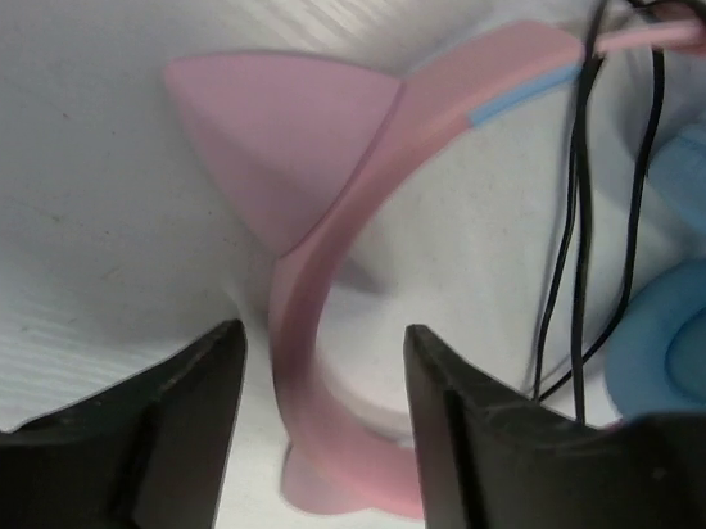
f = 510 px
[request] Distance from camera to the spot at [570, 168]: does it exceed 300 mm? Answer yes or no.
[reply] No.
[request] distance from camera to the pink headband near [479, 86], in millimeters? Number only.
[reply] 116
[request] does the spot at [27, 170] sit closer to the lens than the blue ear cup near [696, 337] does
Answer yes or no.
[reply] Yes.
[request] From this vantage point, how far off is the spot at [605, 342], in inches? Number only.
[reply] 8.5
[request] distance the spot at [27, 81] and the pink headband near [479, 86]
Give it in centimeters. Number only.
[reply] 9.7
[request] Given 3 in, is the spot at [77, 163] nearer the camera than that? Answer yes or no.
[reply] No.
